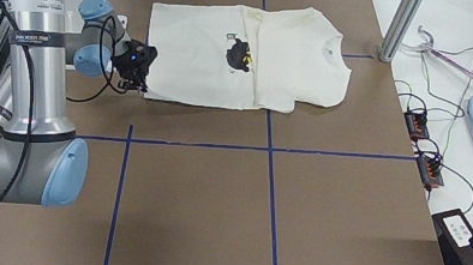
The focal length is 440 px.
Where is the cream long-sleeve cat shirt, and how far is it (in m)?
(216, 56), 1.450 m
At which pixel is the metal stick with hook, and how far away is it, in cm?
(430, 46), 163.5 cm
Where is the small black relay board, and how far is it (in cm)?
(417, 122), 138.1 cm
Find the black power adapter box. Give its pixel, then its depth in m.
(455, 235), 1.129 m
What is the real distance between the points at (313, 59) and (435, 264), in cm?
72.2
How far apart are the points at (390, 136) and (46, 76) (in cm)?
99.0
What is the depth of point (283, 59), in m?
1.454
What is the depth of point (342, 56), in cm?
146.3
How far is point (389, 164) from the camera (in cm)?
121.7
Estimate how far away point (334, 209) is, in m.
1.138
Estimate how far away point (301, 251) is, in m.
1.067
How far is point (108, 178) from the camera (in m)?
1.187
